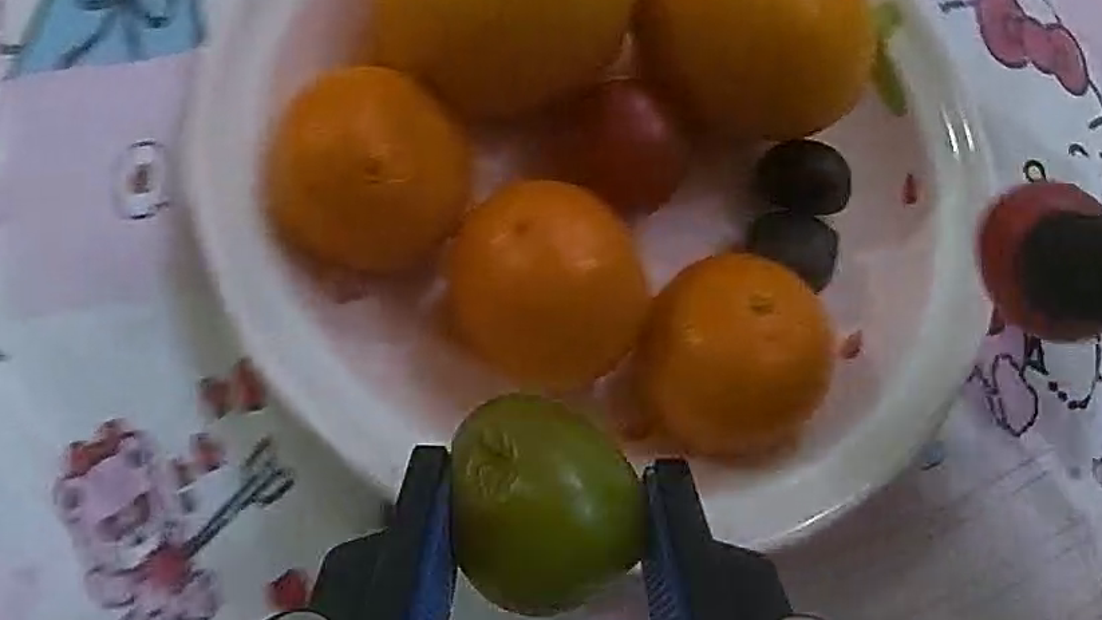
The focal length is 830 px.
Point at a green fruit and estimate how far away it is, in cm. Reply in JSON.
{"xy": [544, 497], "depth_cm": 10.6}
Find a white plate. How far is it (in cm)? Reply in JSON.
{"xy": [366, 370], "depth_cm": 16.3}
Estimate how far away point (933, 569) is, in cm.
18.2
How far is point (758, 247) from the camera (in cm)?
19.3
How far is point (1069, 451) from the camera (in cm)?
19.8
